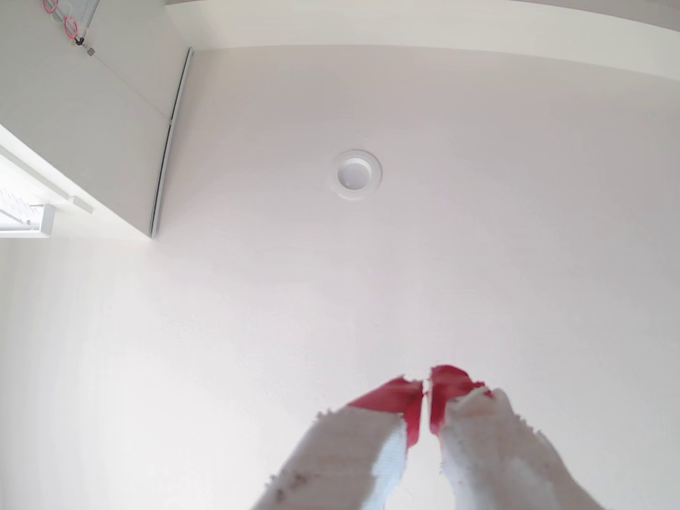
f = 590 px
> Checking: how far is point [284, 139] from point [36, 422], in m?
Somewhere around 0.756m.
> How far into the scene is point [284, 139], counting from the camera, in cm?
Point [284, 139] sits about 102.7cm away.
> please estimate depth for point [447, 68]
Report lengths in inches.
Somewhere near 40.3in.
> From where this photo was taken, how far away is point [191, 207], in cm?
Around 102.1cm.
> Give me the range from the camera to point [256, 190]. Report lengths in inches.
39.8in, roughly.
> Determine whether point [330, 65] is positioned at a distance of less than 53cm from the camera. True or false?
False
